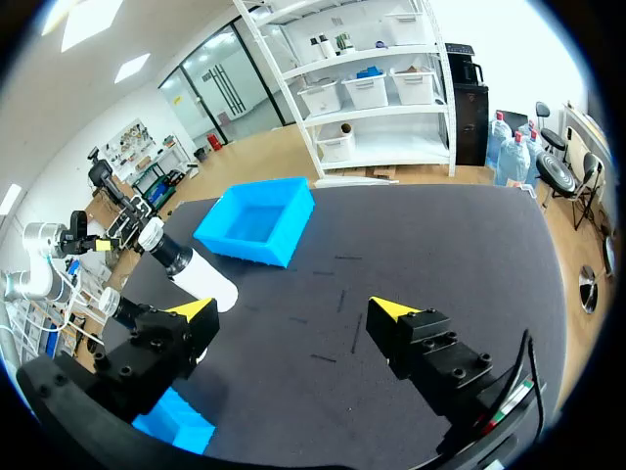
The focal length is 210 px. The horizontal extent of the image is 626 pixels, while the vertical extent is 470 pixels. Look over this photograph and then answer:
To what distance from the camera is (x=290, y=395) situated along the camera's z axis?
20.9 cm

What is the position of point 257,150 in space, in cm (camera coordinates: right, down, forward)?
(-68.8, -124.2, 305.7)

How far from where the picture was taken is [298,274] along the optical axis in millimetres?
340

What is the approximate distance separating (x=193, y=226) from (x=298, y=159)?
1.927 meters

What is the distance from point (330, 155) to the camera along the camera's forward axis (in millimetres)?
1598

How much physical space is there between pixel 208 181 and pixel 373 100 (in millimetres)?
2728

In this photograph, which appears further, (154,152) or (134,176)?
(154,152)

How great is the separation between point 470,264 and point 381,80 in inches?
48.94

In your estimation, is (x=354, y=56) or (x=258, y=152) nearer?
(x=354, y=56)

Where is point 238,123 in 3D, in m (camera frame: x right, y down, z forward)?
(-1.268, -2.112, 3.644)

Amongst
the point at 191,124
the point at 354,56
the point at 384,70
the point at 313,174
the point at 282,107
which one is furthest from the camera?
the point at 191,124

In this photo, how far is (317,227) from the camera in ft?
1.287

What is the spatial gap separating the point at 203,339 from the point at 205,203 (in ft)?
2.241

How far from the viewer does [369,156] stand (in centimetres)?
149.9

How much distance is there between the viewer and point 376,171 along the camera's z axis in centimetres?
155.3

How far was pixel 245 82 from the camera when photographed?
287.6 centimetres

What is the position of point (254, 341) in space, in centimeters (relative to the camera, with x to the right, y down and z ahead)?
(-7.2, 17.5, 28.3)

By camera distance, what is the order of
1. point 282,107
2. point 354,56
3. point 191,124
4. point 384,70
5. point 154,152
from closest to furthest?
point 354,56
point 384,70
point 282,107
point 154,152
point 191,124

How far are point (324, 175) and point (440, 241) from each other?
154.4 centimetres

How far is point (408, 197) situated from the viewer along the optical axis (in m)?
0.355

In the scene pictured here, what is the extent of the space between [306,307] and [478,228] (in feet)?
1.043

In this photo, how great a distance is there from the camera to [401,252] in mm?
295
